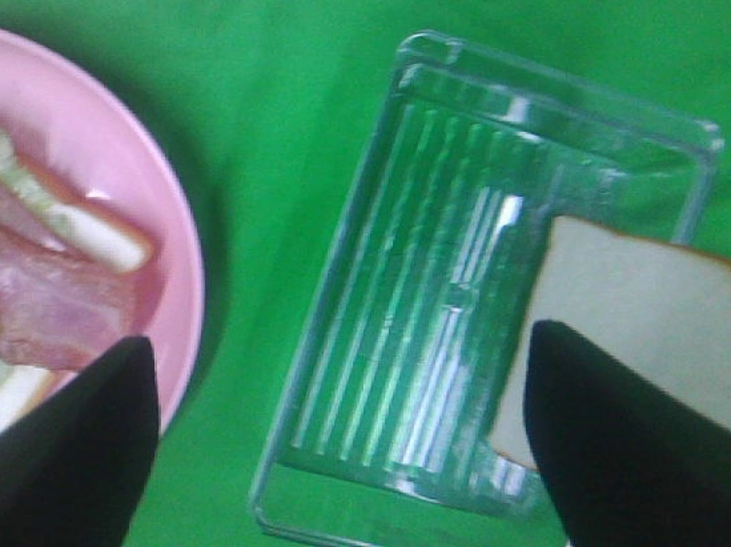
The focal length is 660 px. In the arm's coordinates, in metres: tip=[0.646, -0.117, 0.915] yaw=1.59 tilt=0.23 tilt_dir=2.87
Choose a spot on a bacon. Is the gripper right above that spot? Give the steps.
Bacon: pixel (63, 306)
Going straight down, the gripper lands at: (295, 215)
Error right in the image ~ -0.090 m
Error up in the image ~ -0.028 m
Image right, in the arm's axes = (cos(yaw), sin(yaw)) = (cos(1.59), sin(1.59)) = (-0.019, 1.000)
Image up, in the arm's axes = (-sin(yaw), cos(yaw)) = (-1.000, -0.019)
Move = error right * image right + error up * image up = -0.090 * (-0.019, 1.000) + (-0.028) * (-1.000, -0.019) = (0.030, -0.089) m
New position = tip + move = (0.646, -0.117) + (0.030, -0.089) = (0.676, -0.206) m
Length of the move = sqrt(0.030**2 + (-0.089)**2) = 0.094 m
Lined up (within 0.02 m)? 0.094 >= 0.02, so no
